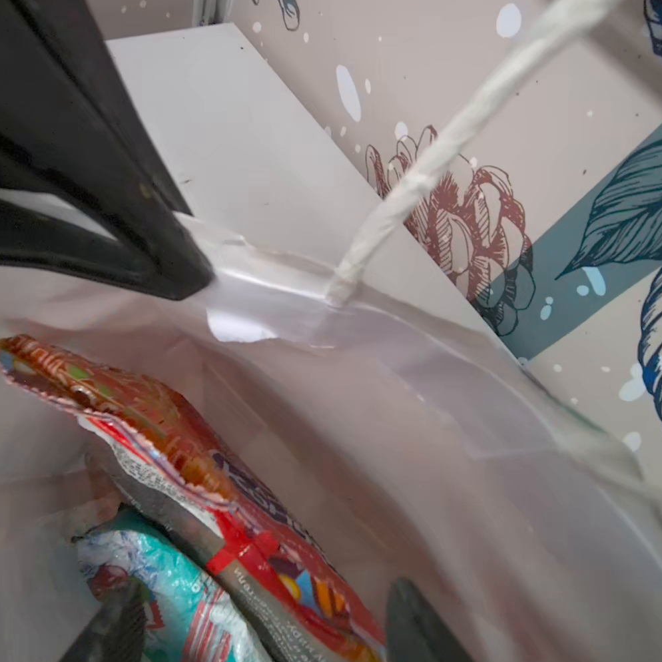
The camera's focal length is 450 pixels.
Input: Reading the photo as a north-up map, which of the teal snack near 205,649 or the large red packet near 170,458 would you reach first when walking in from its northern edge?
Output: the large red packet
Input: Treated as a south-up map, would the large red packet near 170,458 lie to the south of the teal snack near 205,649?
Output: yes
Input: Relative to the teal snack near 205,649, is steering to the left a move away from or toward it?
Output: toward
